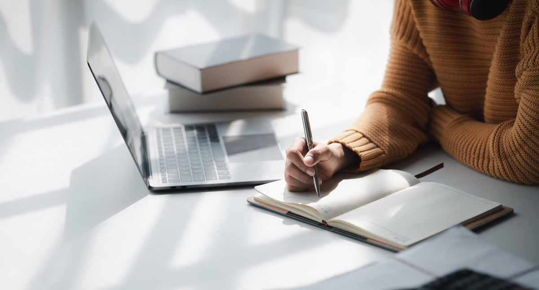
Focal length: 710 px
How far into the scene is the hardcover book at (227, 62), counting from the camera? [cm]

It's about 115.8 centimetres away.

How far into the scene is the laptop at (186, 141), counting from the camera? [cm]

It's about 105.9 centimetres away.

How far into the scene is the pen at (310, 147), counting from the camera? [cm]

It's about 89.2 centimetres away.

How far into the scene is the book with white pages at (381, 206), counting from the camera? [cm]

It's about 81.4 centimetres away.

